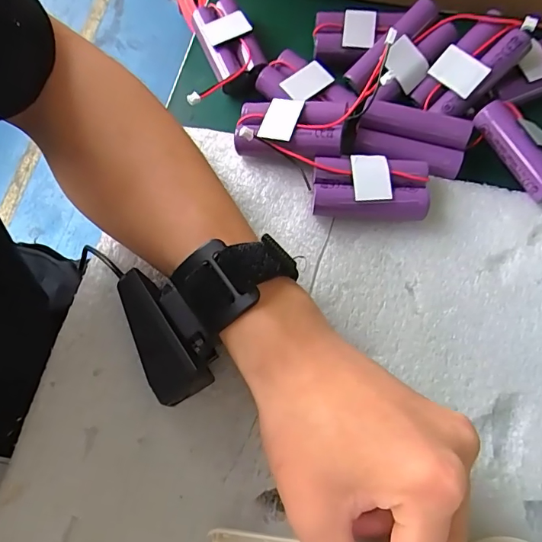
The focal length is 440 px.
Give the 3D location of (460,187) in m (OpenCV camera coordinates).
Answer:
(0.116, -0.050, 0.279)

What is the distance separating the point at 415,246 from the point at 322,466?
15.3 centimetres

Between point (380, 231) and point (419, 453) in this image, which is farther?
point (380, 231)

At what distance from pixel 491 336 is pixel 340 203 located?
0.367 feet

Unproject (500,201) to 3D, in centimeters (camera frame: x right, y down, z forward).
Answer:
(13.7, -4.1, 27.5)

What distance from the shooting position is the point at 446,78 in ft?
0.950

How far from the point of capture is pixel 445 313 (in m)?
0.251

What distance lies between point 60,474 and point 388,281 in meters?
0.211

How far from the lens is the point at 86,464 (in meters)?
0.220

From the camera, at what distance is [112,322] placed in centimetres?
24.8

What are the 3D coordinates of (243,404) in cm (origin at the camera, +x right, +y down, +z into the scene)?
(-1.5, 7.3, 23.2)

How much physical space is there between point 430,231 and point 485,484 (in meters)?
0.142

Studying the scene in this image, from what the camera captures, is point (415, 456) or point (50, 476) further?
point (50, 476)

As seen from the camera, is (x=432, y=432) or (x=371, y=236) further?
(x=371, y=236)

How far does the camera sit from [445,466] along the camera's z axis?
148 millimetres

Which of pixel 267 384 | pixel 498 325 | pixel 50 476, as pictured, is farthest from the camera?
pixel 498 325

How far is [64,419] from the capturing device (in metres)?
0.228

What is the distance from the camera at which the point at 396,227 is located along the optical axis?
0.270 metres

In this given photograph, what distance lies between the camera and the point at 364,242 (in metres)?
0.268

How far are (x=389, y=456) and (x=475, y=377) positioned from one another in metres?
0.110

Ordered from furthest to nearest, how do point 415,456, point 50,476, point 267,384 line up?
point 50,476
point 267,384
point 415,456

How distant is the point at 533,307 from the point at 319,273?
11.9 centimetres

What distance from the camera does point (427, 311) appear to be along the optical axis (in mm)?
252
